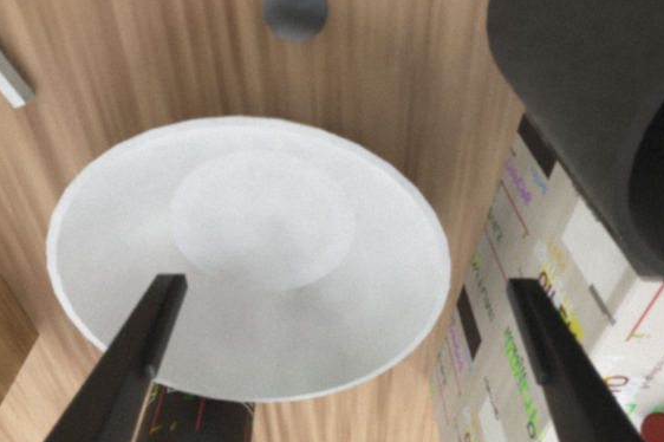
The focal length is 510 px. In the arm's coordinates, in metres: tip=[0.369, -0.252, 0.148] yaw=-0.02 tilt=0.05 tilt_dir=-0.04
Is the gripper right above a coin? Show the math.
Coin: pixel (295, 8)
Where the gripper would land: (339, 155)
Gap right in the picture ~ -0.013 m
Gap up in the picture ~ 0.047 m
Picture right, in the arm's axes = (cos(yaw), sin(yaw)) = (cos(-0.02), sin(-0.02)) = (1.000, -0.020)
Picture up, in the arm's axes = (-sin(yaw), cos(yaw)) = (0.020, 1.000)
Move = gap right * picture right + gap up * picture up = -0.013 * (1.000, -0.020) + 0.047 * (0.020, 1.000) = (-0.012, 0.047) m
New position = tip + move = (0.369, -0.252) + (-0.012, 0.047) = (0.357, -0.205) m
Length of the move = sqrt((-0.012)**2 + 0.047**2) = 0.049 m
Lined up (within 0.02 m)? 0.049 >= 0.02, so no
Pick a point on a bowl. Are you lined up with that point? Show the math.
Bowl: pixel (254, 255)
Where the gripper would land: (339, 155)
Gap right in the picture ~ -0.036 m
Gap up in the picture ~ -0.059 m
Picture right, in the arm's axes = (cos(yaw), sin(yaw)) = (cos(-0.02), sin(-0.02)) = (1.000, -0.020)
Picture up, in the arm's axes = (-sin(yaw), cos(yaw)) = (0.020, 1.000)
Move = gap right * picture right + gap up * picture up = -0.036 * (1.000, -0.020) + (-0.059) * (0.020, 1.000) = (-0.037, -0.058) m
New position = tip + move = (0.369, -0.252) + (-0.037, -0.058) = (0.332, -0.310) m
Length of the move = sqrt((-0.037)**2 + (-0.058)**2) = 0.069 m
Lined up (within 0.02 m)? 0.069 >= 0.02, so no
